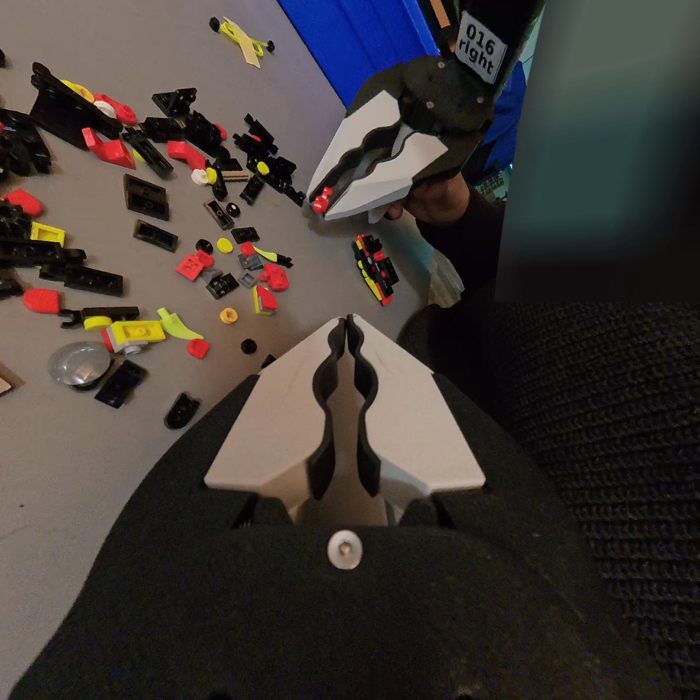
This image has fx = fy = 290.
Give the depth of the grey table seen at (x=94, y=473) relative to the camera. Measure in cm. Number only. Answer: 9.5
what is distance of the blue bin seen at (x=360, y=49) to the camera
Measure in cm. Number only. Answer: 32.0
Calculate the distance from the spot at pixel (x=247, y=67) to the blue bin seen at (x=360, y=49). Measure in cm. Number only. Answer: 16.5
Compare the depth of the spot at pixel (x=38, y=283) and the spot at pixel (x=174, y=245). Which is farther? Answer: spot at pixel (x=174, y=245)
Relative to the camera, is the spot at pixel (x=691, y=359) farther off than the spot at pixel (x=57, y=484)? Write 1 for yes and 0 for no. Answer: 1
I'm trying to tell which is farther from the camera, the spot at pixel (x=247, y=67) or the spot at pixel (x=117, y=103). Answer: spot at pixel (x=247, y=67)
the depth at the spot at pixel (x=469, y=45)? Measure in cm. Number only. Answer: 20.8
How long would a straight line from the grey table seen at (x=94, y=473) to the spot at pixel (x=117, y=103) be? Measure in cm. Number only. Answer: 16.2
